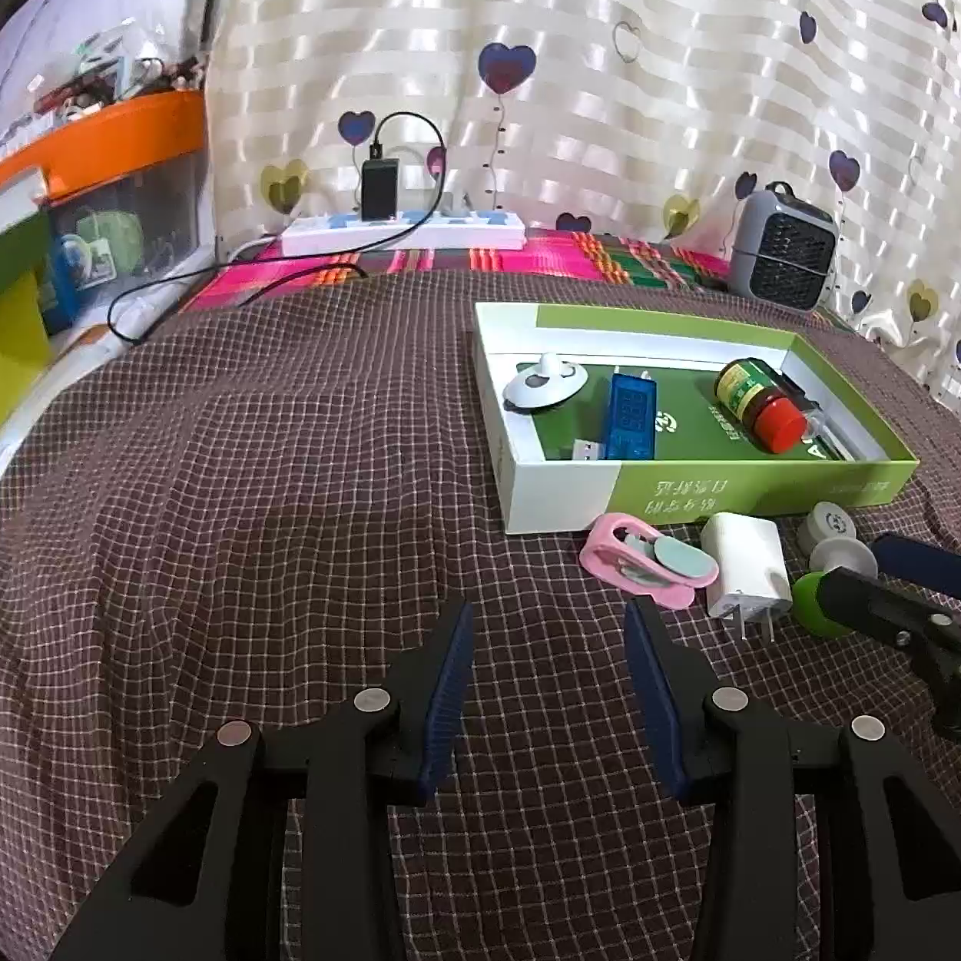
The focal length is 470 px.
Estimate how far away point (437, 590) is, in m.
0.160
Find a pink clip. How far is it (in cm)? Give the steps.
Location: (604, 555)
Endpoints: (589, 533), (697, 588)
Span in pixels = sqrt((697 - 589)^2 + (588 - 533)^2) = 121 px
Physical span ≈ 4.4 cm
Distance from the camera = focal length * physical span / span in pixels = 470 * 4.4 / 121 = 17.1 cm
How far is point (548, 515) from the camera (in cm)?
17.5
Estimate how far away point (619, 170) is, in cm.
47.8
